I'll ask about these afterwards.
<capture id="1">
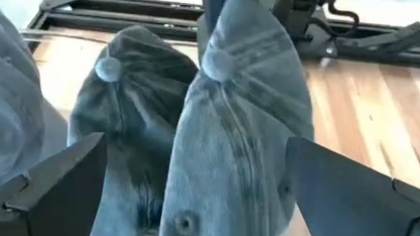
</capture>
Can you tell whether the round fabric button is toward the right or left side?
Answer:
Left.
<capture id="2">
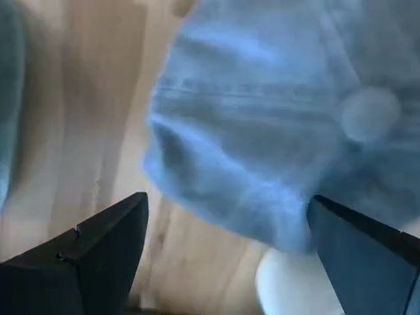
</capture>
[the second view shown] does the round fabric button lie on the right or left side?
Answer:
Right.
